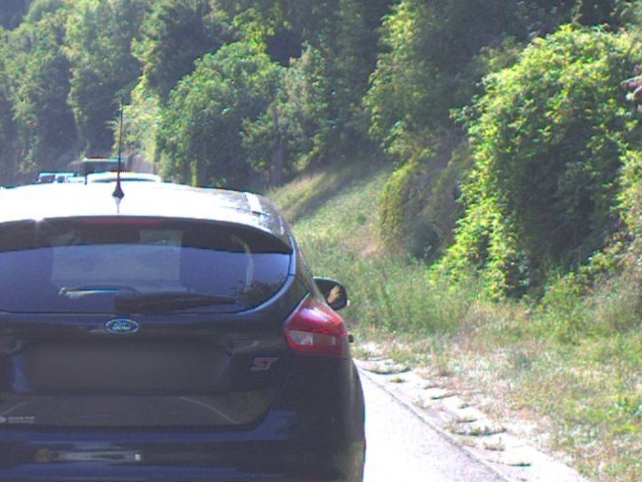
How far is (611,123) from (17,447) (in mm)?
21115

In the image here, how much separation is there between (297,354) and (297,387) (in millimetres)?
127

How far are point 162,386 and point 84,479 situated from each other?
0.43 metres

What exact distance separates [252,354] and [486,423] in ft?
28.9

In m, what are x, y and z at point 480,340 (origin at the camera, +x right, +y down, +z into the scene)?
(1.36, 0.85, 28.18)

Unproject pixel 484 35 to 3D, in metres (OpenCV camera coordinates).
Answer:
(2.41, -3.02, 48.58)

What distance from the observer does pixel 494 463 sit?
17.2 meters

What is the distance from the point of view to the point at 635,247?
29.9 metres

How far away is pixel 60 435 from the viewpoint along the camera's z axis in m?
11.0

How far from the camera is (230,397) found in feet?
36.3

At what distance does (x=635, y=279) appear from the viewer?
28972 millimetres

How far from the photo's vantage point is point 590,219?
3180 centimetres

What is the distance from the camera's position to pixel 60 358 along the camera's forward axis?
1109 cm

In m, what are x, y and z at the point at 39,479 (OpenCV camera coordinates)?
(-0.94, 0.80, 10.92)

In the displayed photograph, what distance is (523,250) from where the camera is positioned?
114ft

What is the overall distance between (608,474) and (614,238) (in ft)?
48.7

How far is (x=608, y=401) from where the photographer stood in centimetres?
2146

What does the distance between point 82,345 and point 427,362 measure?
15.2 m
